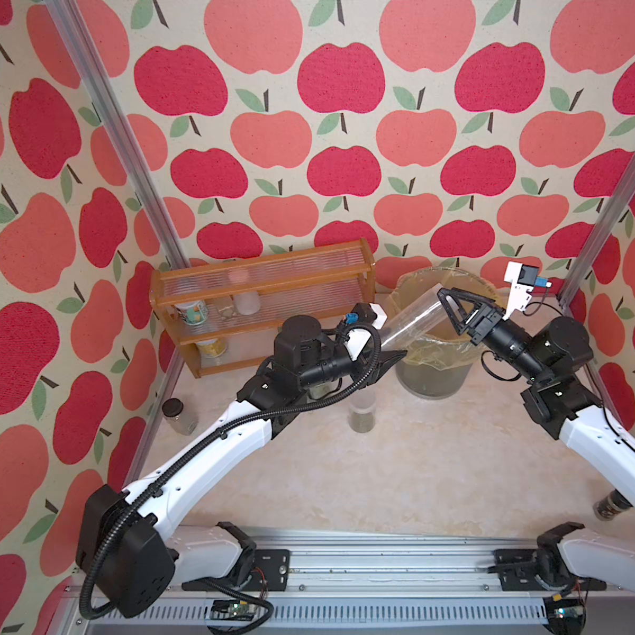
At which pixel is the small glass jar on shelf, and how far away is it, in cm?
(228, 315), 96.5 cm
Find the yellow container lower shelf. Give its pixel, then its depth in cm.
(211, 348), 103.8 cm
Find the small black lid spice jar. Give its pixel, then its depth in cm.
(186, 423), 91.0 cm
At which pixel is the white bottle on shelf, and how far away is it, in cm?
(248, 303), 96.9 cm
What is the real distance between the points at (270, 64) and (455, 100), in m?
0.40
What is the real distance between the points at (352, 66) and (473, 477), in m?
0.92
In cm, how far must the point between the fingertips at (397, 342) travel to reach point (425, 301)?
9.1
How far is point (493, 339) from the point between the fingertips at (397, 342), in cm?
16.5
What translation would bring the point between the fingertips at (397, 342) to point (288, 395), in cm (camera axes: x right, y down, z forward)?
-17.1, 7.2, -13.6
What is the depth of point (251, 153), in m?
0.93
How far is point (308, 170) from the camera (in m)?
0.97
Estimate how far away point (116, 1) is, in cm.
71.4
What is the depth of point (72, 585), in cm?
74.6
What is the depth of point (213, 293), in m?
0.84
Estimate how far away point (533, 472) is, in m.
0.88
